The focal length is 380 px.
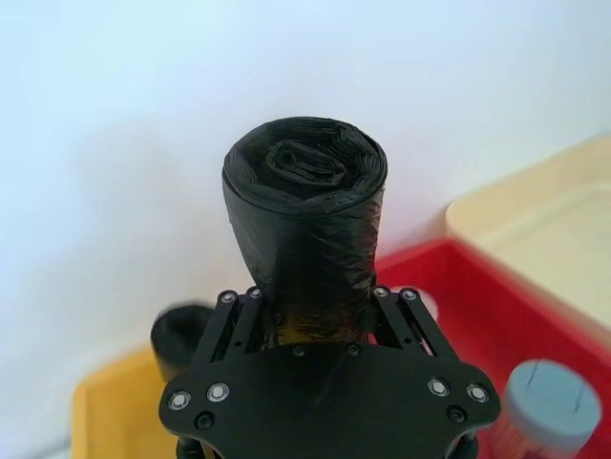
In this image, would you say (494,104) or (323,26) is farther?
(494,104)

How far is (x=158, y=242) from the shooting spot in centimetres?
29.3

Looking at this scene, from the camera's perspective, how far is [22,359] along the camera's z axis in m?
0.276

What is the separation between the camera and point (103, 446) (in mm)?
279

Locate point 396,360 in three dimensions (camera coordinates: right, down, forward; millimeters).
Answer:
(25, 38, 106)

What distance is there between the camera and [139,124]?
258 millimetres

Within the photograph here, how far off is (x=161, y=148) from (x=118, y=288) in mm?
115

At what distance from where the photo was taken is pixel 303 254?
110 millimetres

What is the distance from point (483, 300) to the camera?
355mm

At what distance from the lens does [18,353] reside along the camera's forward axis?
10.74 inches

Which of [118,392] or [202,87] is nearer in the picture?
[202,87]

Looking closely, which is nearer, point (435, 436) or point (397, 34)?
point (435, 436)

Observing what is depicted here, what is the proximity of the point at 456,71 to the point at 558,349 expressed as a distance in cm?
25.8

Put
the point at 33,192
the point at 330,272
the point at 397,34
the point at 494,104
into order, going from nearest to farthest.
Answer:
the point at 330,272 → the point at 33,192 → the point at 397,34 → the point at 494,104

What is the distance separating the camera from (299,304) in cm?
12.8

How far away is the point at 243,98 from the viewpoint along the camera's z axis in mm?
286

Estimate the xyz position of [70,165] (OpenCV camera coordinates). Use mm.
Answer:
(-157, -38, 247)

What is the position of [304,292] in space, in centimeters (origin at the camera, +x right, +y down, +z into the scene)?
(-0.1, 2.2, 12.3)

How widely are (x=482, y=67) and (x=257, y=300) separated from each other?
1.147 feet

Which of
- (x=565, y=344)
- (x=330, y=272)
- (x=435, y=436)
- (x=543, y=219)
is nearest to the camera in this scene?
(x=435, y=436)

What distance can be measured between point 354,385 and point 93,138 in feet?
0.776

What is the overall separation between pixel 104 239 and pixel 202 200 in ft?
0.250

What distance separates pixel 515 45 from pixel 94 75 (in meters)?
0.381
